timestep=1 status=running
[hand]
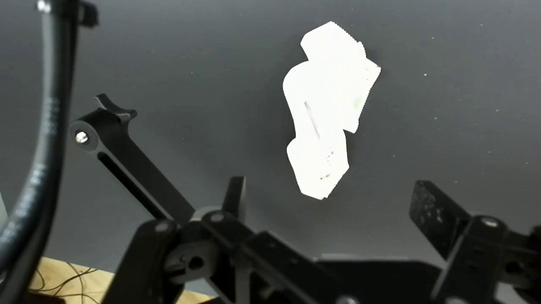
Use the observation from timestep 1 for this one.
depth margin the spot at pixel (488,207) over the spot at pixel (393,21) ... 80 millimeters
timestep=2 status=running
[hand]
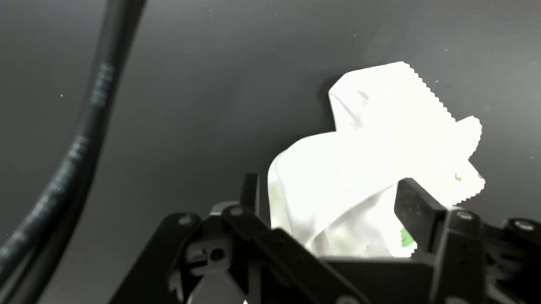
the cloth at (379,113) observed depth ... 163 millimeters
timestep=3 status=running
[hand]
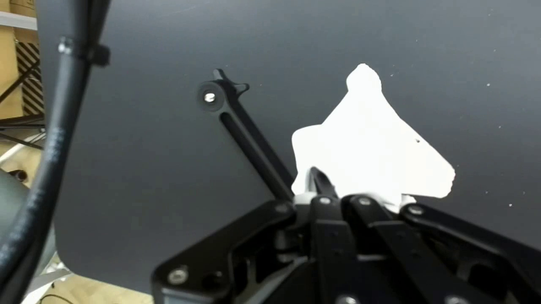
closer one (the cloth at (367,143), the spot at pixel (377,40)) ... the cloth at (367,143)
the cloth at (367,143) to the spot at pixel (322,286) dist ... 124 millimeters
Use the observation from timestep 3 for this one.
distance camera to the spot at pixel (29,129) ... 1411 millimeters
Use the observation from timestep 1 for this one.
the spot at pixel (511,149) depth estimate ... 406 millimeters
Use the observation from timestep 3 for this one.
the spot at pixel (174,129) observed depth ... 522 millimeters
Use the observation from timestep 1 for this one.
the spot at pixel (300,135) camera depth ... 446 millimeters
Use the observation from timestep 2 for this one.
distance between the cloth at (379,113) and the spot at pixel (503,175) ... 97 millimeters
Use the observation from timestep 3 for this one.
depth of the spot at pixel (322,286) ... 74 millimeters
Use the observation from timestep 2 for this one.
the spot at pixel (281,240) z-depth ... 94 millimeters
